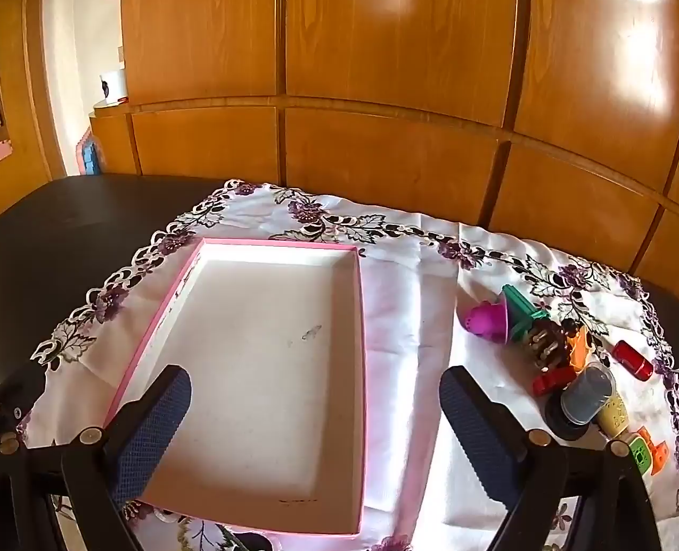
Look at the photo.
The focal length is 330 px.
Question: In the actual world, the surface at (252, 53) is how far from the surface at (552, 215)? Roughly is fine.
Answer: The Euclidean distance from the surface at (252, 53) to the surface at (552, 215) measures 602 mm.

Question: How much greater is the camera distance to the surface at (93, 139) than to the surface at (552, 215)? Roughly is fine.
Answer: The front-to-back separation from the surface at (552, 215) back to the surface at (93, 139) is 197 mm.

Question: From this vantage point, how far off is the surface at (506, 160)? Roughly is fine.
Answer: The distance between the lens and the surface at (506, 160) is 475 mm.

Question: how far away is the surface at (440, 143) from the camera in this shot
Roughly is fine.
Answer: The range from the camera to the surface at (440, 143) is 491 mm.

